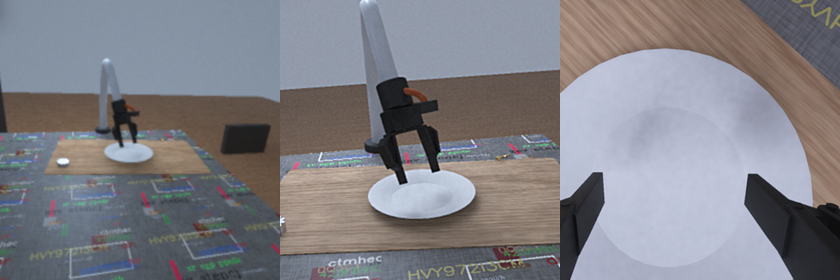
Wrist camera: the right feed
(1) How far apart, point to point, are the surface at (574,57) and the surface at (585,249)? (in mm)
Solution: 165
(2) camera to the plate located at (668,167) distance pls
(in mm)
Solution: 179
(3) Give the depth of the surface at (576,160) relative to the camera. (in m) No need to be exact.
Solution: 0.16
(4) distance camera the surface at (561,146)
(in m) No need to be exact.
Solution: 0.15
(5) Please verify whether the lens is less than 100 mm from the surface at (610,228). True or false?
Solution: false
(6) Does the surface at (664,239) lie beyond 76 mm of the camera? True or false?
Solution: true
